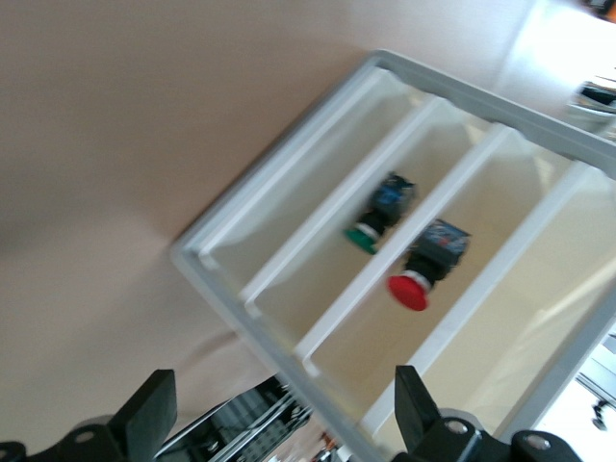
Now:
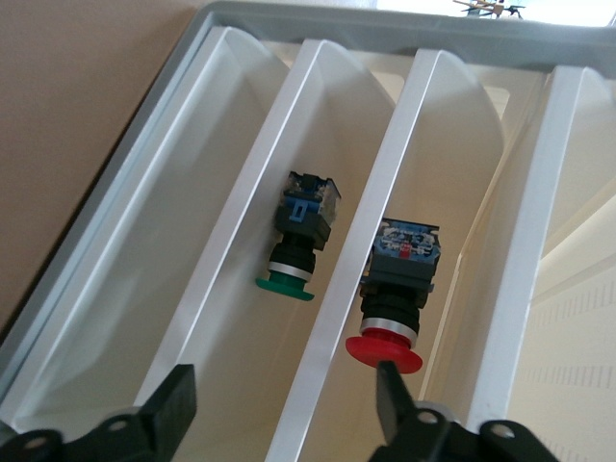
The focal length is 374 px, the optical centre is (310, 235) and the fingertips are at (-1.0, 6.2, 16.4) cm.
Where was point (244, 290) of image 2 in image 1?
[336, 235]
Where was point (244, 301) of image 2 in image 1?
[332, 242]
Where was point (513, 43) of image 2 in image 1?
[557, 138]
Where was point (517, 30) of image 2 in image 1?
[561, 131]
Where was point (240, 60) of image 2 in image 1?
[383, 90]
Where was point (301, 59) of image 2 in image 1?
[422, 103]
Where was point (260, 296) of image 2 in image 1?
[341, 244]
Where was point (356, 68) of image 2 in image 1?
[457, 120]
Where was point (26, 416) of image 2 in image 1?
[206, 252]
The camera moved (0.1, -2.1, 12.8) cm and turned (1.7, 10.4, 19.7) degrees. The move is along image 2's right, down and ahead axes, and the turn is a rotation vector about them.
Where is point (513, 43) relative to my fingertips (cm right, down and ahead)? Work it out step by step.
In image 1: (557, 138)
Lens distortion: small
With the camera's turn undone = (557, 138) rotated by (-1.7, -10.4, -19.7) degrees = (429, 98)
Shift in x = 429 − 513 = -84 px
Pixels from centre = 429 − 310 = 119 px
Depth = (focal length × move right − pixels from centre × move ahead) / shift = (374 × 0.1 − 119 × 12.8) / (-84) = (37.4 − 1523.2) / (-84) = -1485.8 / (-84) = 17.7 cm
Right of the camera = (x − centre x) × depth / focal length = (513 − 310) × 17.7 / 374 = 9.6 cm
Down from the camera = (y − centre y) × depth / focal length = (43 − 235) × 17.7 / 374 = -9.1 cm
From the fingertips = (right, down, depth) − fingertips = (9.6, -9.1, 17.7) − (-1.0, 6.2, 16.4) = (10.6, -15.3, 1.3) cm
Between the fingers? no
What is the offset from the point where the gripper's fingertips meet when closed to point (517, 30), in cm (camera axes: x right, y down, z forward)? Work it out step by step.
In image 1: (561, 131)
Lens distortion: small
With the camera's turn undone = (561, 131) rotated by (-1.7, -10.4, -19.7) degrees = (430, 91)
Shift in x = 430 − 517 = -87 px
Pixels from centre = 430 − 310 = 120 px
Depth = (focal length × move right − pixels from centre × move ahead) / shift = (374 × 0.1 − 120 × 12.8) / (-87) = (37.4 − 1536) / (-87) = -1498.6 / (-87) = 17.2 cm
Right of the camera = (x − centre x) × depth / focal length = (517 − 310) × 17.2 / 374 = 9.5 cm
Down from the camera = (y − centre y) × depth / focal length = (30 − 235) × 17.2 / 374 = -9.4 cm
From the fingertips = (right, down, depth) − fingertips = (9.5, -9.4, 17.2) − (-1.0, 6.2, 16.4) = (10.5, -15.6, 0.8) cm
Between the fingers? no
